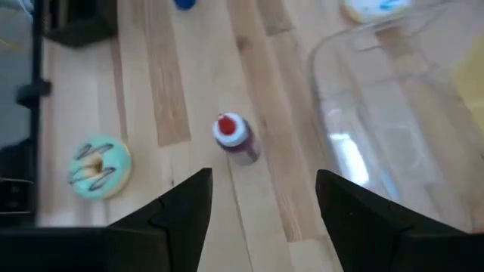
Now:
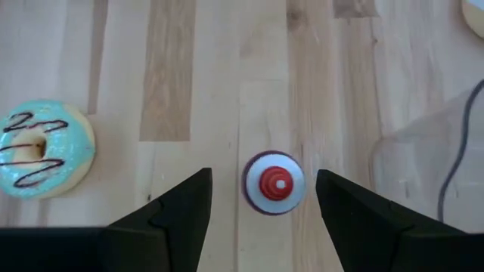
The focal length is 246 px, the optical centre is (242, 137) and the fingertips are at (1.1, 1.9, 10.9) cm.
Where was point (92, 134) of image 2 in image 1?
[128, 150]
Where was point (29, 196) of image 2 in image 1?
[97, 196]
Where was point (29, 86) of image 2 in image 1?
[82, 132]
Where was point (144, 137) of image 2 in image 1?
[161, 144]
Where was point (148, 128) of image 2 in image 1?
[163, 139]
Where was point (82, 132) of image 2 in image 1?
[122, 150]
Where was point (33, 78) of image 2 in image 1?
[84, 126]
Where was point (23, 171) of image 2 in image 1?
[92, 180]
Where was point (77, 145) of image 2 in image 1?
[121, 157]
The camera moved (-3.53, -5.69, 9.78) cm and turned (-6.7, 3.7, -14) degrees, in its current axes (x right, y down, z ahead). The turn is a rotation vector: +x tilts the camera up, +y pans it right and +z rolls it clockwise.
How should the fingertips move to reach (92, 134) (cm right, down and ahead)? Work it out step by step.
Same point in image 1: (128, 150)
Lens distortion: small
With the camera's turn undone = (128, 150) rotated by (6.7, -3.7, 14) degrees = (111, 90)
Parallax in y = 90 − 134 = -44 px
Pixels from centre = 90 − 137 = -47 px
Depth = (focal length × move down − pixels from centre × move ahead) ÷ parallax = (246 × (-5.69) − (-47) × 9.78) ÷ (-44) = (-1399.74 − (-459.66)) ÷ (-44) = -940.08 ÷ (-44) = 21.4 cm
Right of the camera ≈ -13.2 cm
Down from the camera ≈ -0.3 cm
From the fingertips = (right, down, depth) − fingertips = (-13.2, -0.3, 21.4) − (1.1, 1.9, 10.9) = (-14.3, -2.2, 10.5) cm
Between the fingers? no
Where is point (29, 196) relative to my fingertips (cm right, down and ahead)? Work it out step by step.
Same point in image 1: (97, 196)
Lens distortion: small
With the camera's turn undone = (97, 196) rotated by (6.7, -3.7, 14) degrees = (70, 129)
Parallax in y = 129 − 196 = -67 px
Pixels from centre = 129 − 137 = -8 px
Depth = (focal length × move down − pixels from centre × move ahead) ÷ parallax = (246 × (-5.69) − (-8) × 9.78) ÷ (-67) = (-1399.74 − (-78.24)) ÷ (-67) = -1321.5 ÷ (-67) = 19.7 cm
Right of the camera ≈ -17.3 cm
Down from the camera ≈ 4.8 cm
From the fingertips = (right, down, depth) − fingertips = (-17.3, 4.8, 19.7) − (1.1, 1.9, 10.9) = (-18.4, 2.9, 8.8) cm
Between the fingers? no
